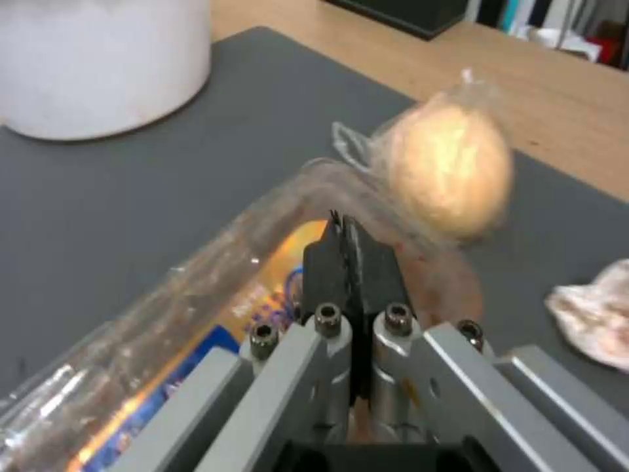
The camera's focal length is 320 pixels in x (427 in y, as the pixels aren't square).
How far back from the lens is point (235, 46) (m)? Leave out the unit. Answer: 0.382
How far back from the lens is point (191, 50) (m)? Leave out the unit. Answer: 0.290
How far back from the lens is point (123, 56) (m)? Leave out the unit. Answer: 0.241
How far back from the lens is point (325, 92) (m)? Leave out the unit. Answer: 0.321
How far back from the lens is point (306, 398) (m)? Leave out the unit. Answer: 0.075
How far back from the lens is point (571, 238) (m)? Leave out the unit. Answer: 0.211
